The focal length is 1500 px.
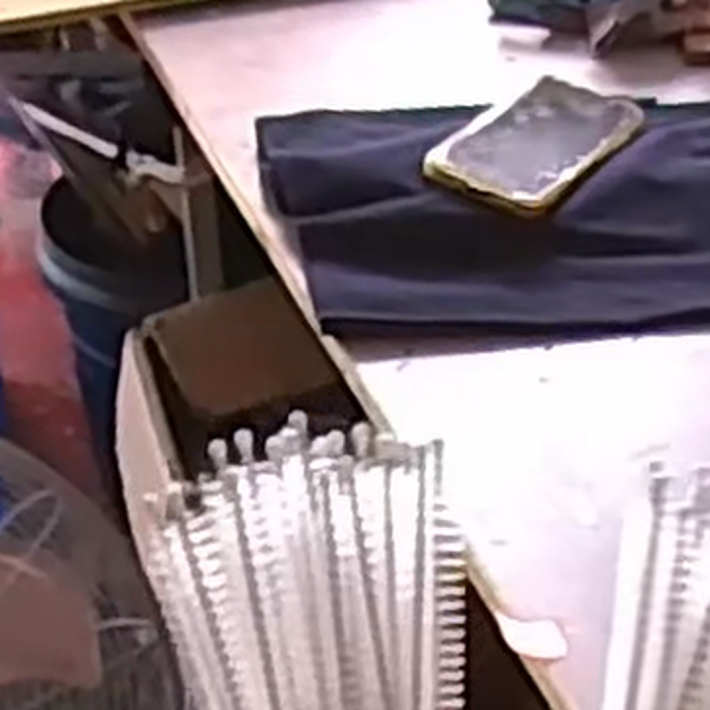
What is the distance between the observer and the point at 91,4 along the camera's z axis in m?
1.113

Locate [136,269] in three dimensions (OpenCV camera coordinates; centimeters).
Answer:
(-20.1, -8.0, 141.2)

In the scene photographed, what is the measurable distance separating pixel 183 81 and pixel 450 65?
0.185 metres

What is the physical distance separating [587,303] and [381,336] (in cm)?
11.6

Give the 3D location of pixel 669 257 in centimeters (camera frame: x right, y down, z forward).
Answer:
(17.7, -5.5, 83.1)

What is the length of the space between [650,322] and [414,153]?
17.3 cm

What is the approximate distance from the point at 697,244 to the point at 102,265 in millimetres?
724

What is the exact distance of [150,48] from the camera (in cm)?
106.6

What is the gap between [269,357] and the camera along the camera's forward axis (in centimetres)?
128.2

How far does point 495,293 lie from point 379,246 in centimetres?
7.0

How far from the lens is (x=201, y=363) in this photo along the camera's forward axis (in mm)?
1283

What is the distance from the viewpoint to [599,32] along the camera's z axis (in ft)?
3.371

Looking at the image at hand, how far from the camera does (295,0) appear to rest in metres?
1.134

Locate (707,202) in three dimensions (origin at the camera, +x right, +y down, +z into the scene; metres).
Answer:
(0.205, -0.089, 0.858)

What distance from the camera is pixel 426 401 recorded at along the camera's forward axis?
756 mm

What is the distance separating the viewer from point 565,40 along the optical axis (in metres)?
1.042

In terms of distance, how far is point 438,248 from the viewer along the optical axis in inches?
32.86
